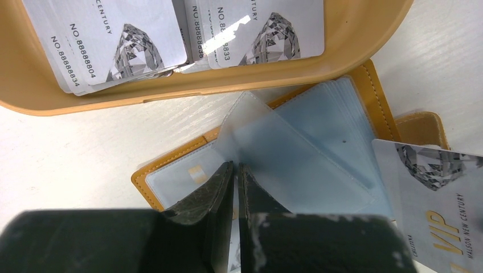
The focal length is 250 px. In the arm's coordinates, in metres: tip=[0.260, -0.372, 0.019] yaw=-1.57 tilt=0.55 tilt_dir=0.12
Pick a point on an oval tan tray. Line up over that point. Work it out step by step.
Oval tan tray: at (363, 21)
Going straight down, the gripper lands at: (237, 165)
Error right in the image ≈ 0.061 m
Error up in the image ≈ 0.080 m
Image right, in the arm's axes = (cos(yaw), sin(yaw)) = (cos(-1.57), sin(-1.57)) = (0.001, -1.000)
Image up, in the arm's axes = (-sin(yaw), cos(yaw)) = (1.000, 0.001)
Move = error right * image right + error up * image up = 0.061 * (0.001, -1.000) + 0.080 * (1.000, 0.001) = (0.080, -0.061) m
Target = tip + move = (0.260, -0.372) + (0.080, -0.061) = (0.340, -0.433) m
Distance to move = sqrt(0.080^2 + (-0.061)^2) = 0.101 m
Already lined up (within 0.02 m)? 0.101 >= 0.02, so no
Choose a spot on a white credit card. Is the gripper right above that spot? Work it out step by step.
White credit card: at (272, 29)
Going straight down, the gripper lands at: (237, 165)
Error right in the image ≈ 0.019 m
Error up in the image ≈ 0.076 m
Image right, in the arm's axes = (cos(yaw), sin(yaw)) = (cos(-1.57), sin(-1.57)) = (0.001, -1.000)
Image up, in the arm's axes = (-sin(yaw), cos(yaw)) = (1.000, 0.001)
Move = error right * image right + error up * image up = 0.019 * (0.001, -1.000) + 0.076 * (1.000, 0.001) = (0.076, -0.019) m
Target = tip + move = (0.260, -0.372) + (0.076, -0.019) = (0.336, -0.391) m
Distance to move = sqrt(0.076^2 + (-0.019)^2) = 0.078 m
Lined up (within 0.02 m)? 0.078 >= 0.02, so no
